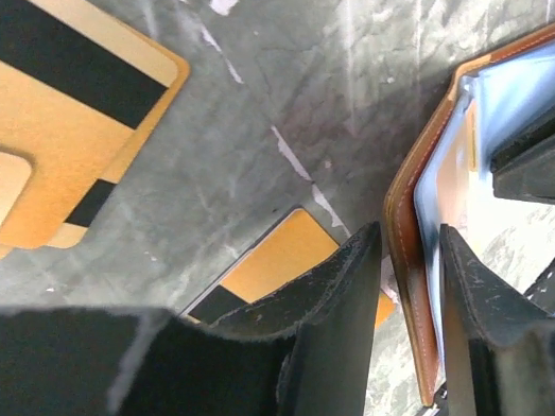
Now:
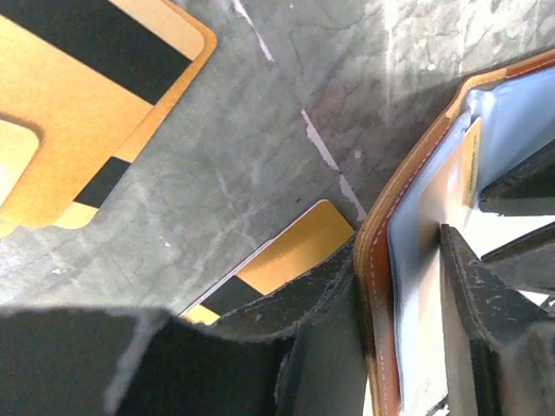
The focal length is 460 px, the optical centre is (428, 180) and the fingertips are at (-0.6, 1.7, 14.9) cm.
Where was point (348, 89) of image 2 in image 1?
[314, 105]
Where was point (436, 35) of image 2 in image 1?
[393, 50]
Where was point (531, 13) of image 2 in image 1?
[480, 24]
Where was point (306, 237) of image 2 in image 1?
[284, 245]
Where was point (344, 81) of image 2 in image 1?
[310, 97]
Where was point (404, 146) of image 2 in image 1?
[372, 153]
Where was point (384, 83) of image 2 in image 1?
[347, 97]
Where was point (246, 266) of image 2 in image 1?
[230, 276]
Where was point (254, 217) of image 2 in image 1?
[234, 228]
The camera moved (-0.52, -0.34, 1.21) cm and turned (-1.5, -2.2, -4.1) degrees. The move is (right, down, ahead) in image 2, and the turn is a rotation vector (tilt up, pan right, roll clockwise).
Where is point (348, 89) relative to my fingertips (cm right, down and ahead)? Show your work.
Same point in image 1: (314, 105)
Lens distortion: small
Corrected for the turn = (314, 105) rotated by (1.5, 2.2, 4.1) degrees = (338, 86)
Shift in x = 338 - 348 = -10 px
Pixels from centre = 338 - 428 = -90 px
Depth = (focal length × move right - pixels from centre × move ahead) / shift = (460 × (-0.52) - (-90) × 1.21) / (-10) = (-239.2 - (-108.9)) / (-10) = -130.3 / (-10) = 13.0 cm
Right of the camera = (x - centre x) × depth / focal length = (348 - 428) × 13.0 / 460 = -2.3 cm
Down from the camera = (y - centre y) × depth / focal length = (89 - 180) × 13.0 / 460 = -2.6 cm
From the fingertips = (right, down, depth) - fingertips = (-2.3, -2.6, 13.0) - (-0.6, 1.7, 14.9) = (-1.7, -4.3, -1.9) cm
Between the fingers? no
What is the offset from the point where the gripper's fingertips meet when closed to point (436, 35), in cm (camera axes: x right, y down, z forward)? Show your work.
Same point in image 1: (393, 50)
Lens distortion: small
Corrected for the turn = (393, 50) rotated by (1.5, 2.2, 4.1) degrees = (420, 36)
Shift in x = 420 - 436 = -16 px
Pixels from centre = 420 - 428 = -8 px
Depth = (focal length × move right - pixels from centre × move ahead) / shift = (460 × (-0.52) - (-8) × 1.21) / (-16) = (-239.2 - (-9.68)) / (-16) = -229.52 / (-16) = 14.3 cm
Right of the camera = (x - centre x) × depth / focal length = (436 - 428) × 14.3 / 460 = 0.2 cm
Down from the camera = (y - centre y) × depth / focal length = (35 - 180) × 14.3 / 460 = -4.5 cm
From the fingertips = (right, down, depth) - fingertips = (0.2, -4.5, 14.3) - (-0.6, 1.7, 14.9) = (0.8, -6.2, -0.6) cm
Between the fingers? no
